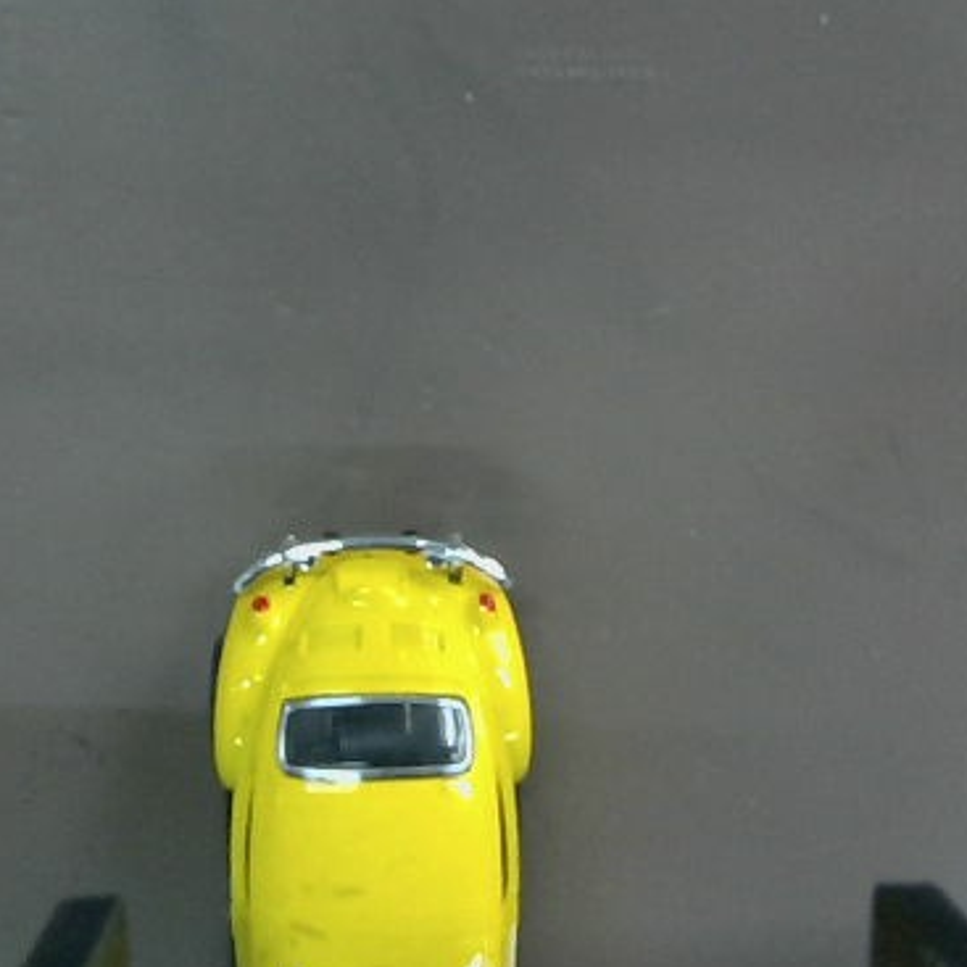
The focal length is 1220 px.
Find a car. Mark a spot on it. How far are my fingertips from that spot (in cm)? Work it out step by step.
Where the fingertips would meet: at (493, 926), depth ≈ 16.0 cm
Car: at (370, 675), depth ≈ 16.8 cm
Ahead = object depth - fingertip depth = 16.8 - 16.0 = 0.8 cm
Right of the fingertips ≈ -1.6 cm
Down from the fingertips ≈ -3.1 cm
Total distance = sqrt(ahead^2 + right^2 + down^2) = sqrt(0.8^2 + (-1.6)^2 + (-3.1)^2) = 3.6 cm
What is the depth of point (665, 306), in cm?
18.8
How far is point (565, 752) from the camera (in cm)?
19.8
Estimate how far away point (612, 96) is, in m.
0.183
